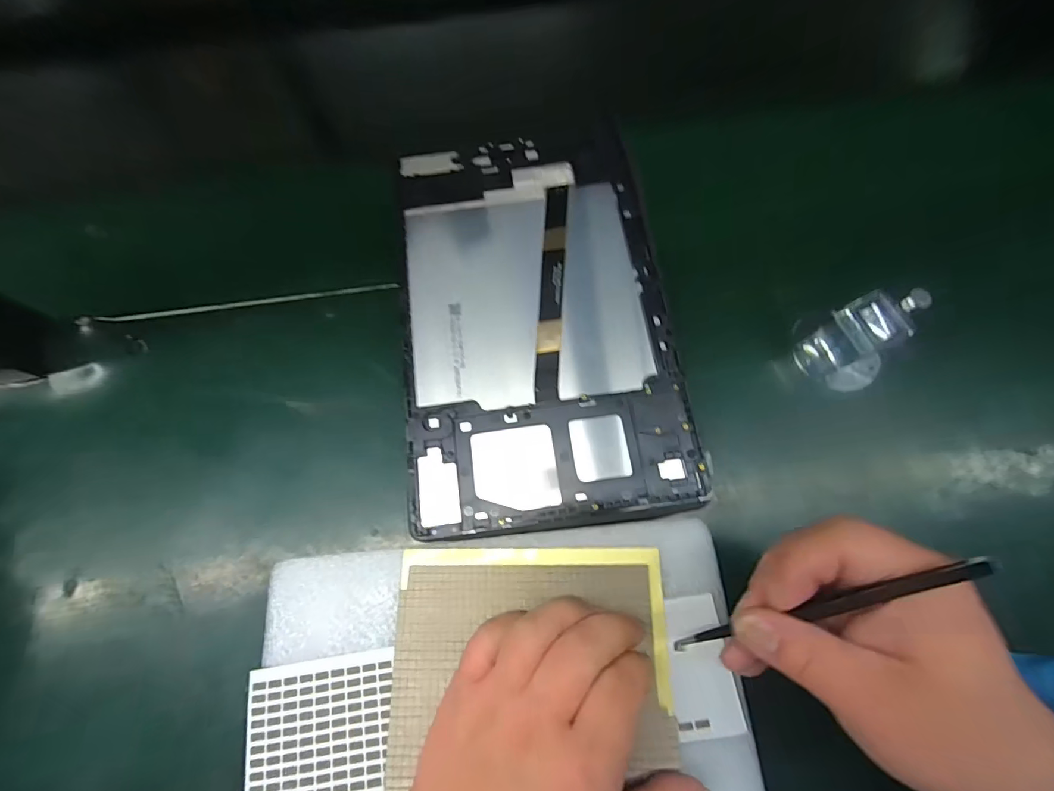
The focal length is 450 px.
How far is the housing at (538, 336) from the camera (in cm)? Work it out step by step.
Endpoints: (555, 132), (555, 530)
Physical span ≈ 22.9 cm
Span in the image = 530 − 132 = 398 px
Depth = focal length × physical span / span in the image = 450 × 22.9 / 398 = 25.9 cm
